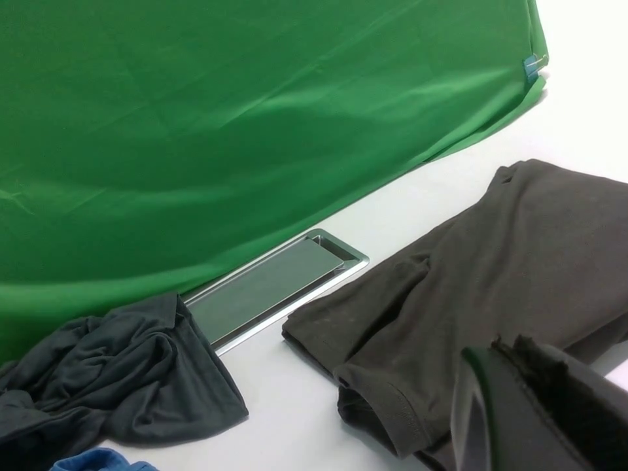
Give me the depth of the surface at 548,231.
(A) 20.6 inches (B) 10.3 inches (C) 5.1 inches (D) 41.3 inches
A
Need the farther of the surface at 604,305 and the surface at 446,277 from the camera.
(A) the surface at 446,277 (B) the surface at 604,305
A
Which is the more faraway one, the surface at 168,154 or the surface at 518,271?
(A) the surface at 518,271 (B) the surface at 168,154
B
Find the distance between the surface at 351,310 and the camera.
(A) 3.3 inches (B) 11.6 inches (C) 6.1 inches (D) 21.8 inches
D
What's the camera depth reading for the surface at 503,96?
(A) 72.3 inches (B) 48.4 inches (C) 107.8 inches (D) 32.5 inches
D
